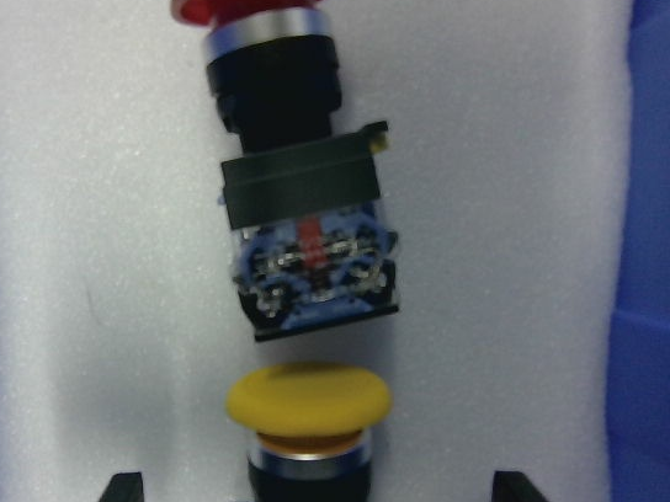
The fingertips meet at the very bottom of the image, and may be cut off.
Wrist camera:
Q1. What's the horizontal offset of the white foam from the tool tip in this view? Give it in centimeters. No need to be exact.
A1. 6 cm to the left

Q2. To point directly at the white foam, which way does the arm need to shift in the wrist camera view, upward or downward?
A2. Up

Q3. What is the depth value of the white foam? Give it in centimeters. No need to be exact.
A3. Roughly 15 cm

